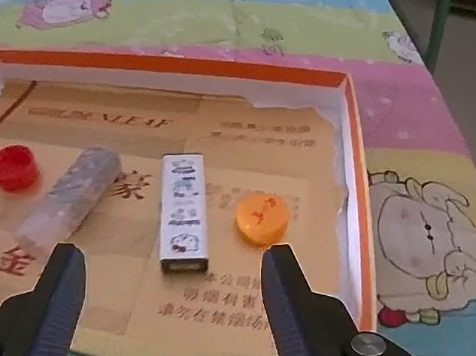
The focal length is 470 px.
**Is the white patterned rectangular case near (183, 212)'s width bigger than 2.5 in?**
no

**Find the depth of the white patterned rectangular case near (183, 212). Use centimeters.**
25.2 cm.

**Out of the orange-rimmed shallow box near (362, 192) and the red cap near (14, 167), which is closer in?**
Should be the orange-rimmed shallow box.

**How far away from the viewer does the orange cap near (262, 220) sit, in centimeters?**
About 24.6 cm.

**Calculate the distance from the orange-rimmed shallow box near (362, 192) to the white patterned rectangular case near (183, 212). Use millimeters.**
I get 99 mm.

